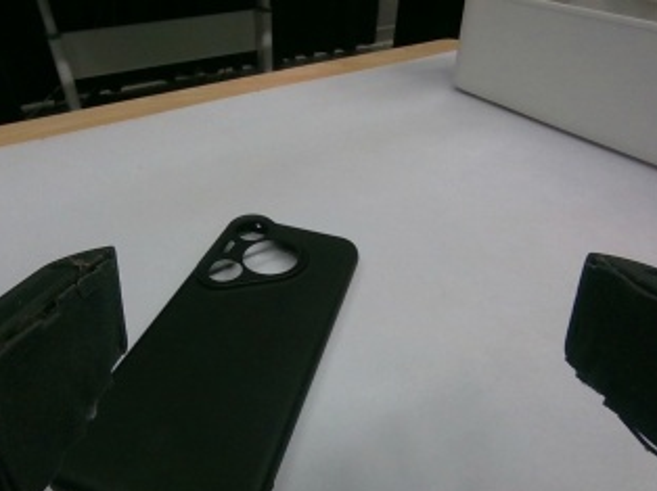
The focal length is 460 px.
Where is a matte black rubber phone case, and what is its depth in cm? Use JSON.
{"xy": [191, 429], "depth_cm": 16.5}
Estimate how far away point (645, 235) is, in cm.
28.0
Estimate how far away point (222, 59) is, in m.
2.00
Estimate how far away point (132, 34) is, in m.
1.55
